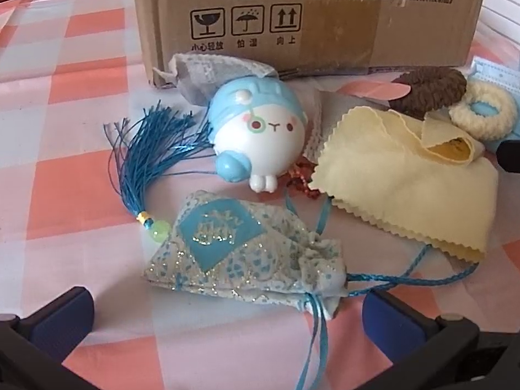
> Need to know how long the pouch at <245, 260> is before moving on. I need it in centimeters. A rough figure will do. Don't use digits.
seven centimetres
> the pouch at <245, 260>, width
I need it in centimeters. A rough figure will do. Don't use digits.
four centimetres
> What's the z-distance of the pouch at <245, 260> from the camera (centimeters)? A rough figure will do. Don't use digits.
fourteen centimetres
